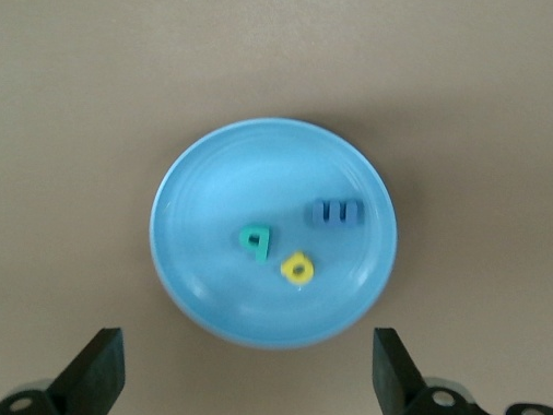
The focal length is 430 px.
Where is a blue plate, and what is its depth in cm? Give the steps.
Location: (284, 177)
Endpoints: (150, 233), (396, 233)
Span in the image = 396 - 150 = 246 px
True span ~ 19.7 cm
Depth = focal length * true span / span in the image = 430 * 19.7 / 246 = 34.4 cm
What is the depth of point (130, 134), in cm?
34.8
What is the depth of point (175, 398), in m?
0.415
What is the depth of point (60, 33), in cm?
32.9
